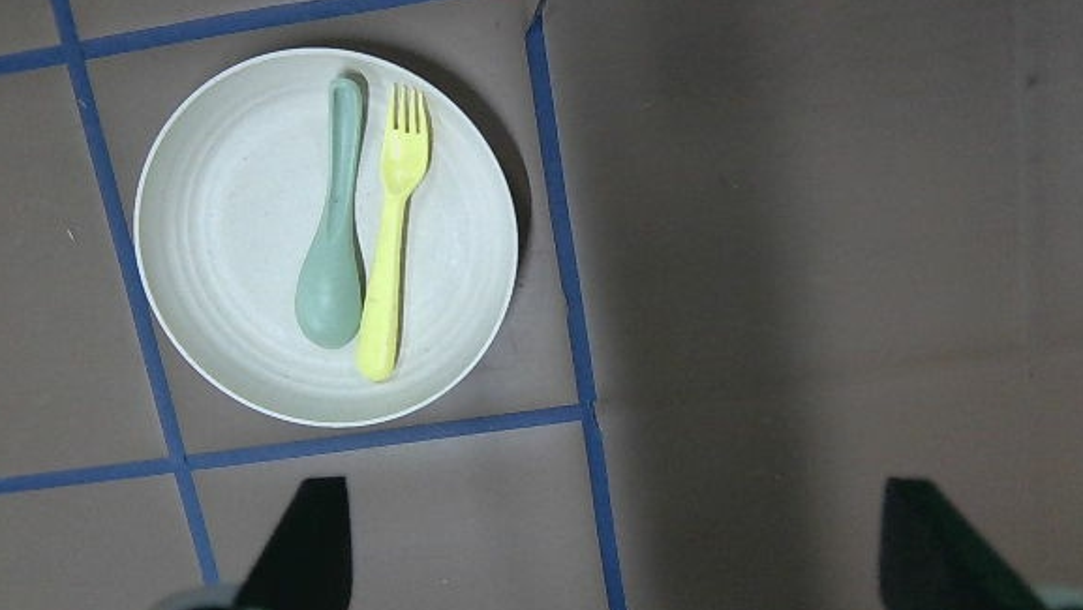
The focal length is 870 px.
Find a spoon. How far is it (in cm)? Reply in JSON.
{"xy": [325, 293], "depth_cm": 46.9}
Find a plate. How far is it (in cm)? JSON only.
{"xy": [233, 179], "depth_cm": 47.1}
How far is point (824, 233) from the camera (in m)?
0.464
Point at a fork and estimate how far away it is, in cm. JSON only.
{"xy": [404, 141], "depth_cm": 44.8}
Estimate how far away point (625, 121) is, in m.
0.456
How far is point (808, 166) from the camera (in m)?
0.457
